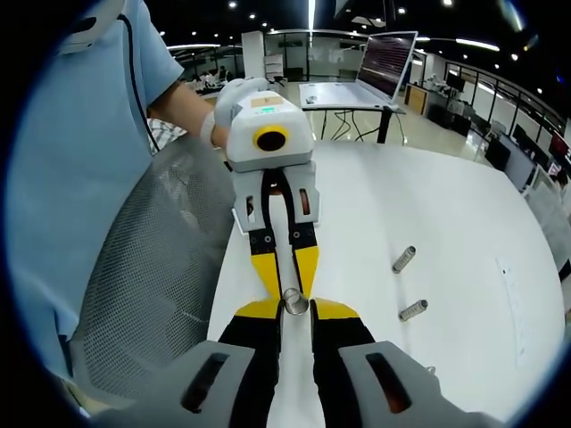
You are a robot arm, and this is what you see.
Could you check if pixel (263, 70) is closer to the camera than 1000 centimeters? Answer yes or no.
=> yes
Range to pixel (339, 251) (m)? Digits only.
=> 0.285
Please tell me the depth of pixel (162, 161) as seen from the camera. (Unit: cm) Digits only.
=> 23.8
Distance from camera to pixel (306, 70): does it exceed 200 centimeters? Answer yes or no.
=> yes
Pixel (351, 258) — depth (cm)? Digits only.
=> 27.6
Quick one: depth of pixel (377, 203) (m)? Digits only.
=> 0.352
